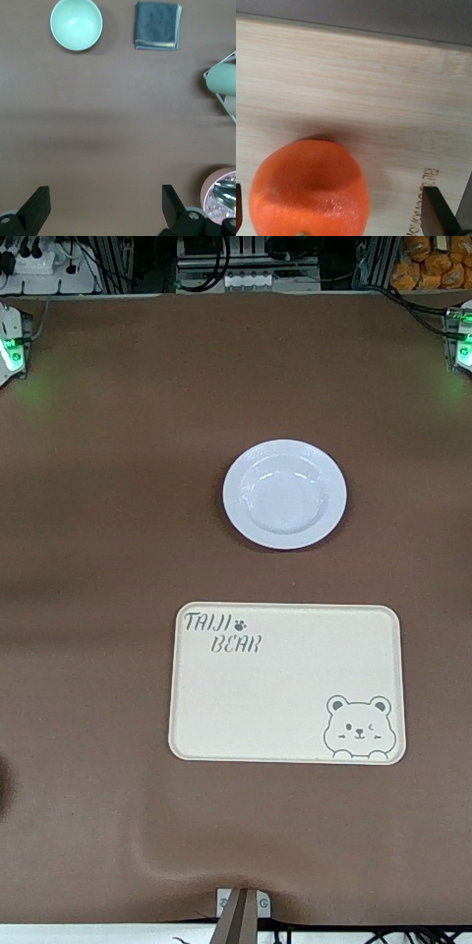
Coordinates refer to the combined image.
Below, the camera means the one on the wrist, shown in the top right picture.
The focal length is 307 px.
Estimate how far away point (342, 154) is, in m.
0.190
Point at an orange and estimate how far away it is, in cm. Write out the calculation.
Position in the image: (309, 202)
Edge pixels: (251, 185), (369, 215)
Span in the image = sqrt((369 - 251)^2 + (215 - 185)^2) = 122 px
Physical span ≈ 7.2 cm
Distance = focal length * physical span / span in the image = 307 * 7.2 / 122 = 18.1 cm
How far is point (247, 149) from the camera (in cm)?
21.8
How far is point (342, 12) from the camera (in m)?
0.186
